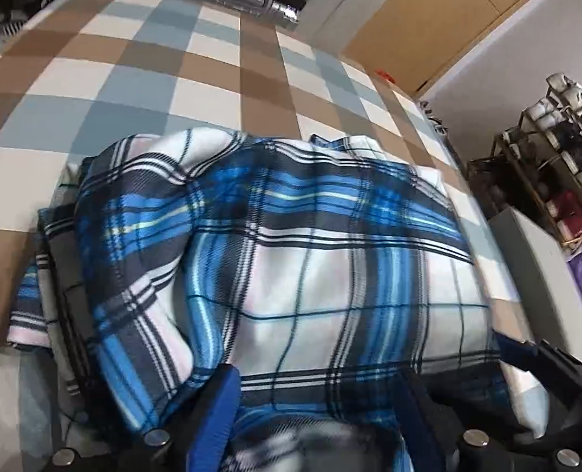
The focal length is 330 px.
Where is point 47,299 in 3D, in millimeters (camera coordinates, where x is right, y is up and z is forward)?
(-90, -19, 98)

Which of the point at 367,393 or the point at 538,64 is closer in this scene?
the point at 367,393

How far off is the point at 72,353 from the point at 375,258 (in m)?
0.12

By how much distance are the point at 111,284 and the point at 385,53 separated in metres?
2.09

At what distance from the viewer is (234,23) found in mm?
395

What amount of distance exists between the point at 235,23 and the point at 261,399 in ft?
1.53

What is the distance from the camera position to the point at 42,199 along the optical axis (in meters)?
0.14

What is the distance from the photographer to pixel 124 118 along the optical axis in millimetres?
199

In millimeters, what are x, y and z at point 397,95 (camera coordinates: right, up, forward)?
(183, 259, 546)

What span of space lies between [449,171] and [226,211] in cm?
43.8

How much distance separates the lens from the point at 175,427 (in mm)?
72

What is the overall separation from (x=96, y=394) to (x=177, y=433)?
0.04 meters

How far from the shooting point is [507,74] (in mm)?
1495

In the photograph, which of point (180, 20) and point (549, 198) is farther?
point (549, 198)

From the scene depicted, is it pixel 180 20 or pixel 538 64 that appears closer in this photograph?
pixel 180 20

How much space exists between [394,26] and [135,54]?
6.029 feet

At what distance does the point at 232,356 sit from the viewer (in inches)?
4.15

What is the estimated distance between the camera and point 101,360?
0.08m

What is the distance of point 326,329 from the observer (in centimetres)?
11.5

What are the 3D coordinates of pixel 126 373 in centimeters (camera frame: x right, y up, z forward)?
(-4.9, -3.8, 8.3)

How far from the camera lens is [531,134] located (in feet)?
3.85

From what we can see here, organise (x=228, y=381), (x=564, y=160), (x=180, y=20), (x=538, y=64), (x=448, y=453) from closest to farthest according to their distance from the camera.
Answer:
(x=448, y=453) → (x=228, y=381) → (x=180, y=20) → (x=564, y=160) → (x=538, y=64)

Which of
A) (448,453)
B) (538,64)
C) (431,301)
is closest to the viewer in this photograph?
(448,453)
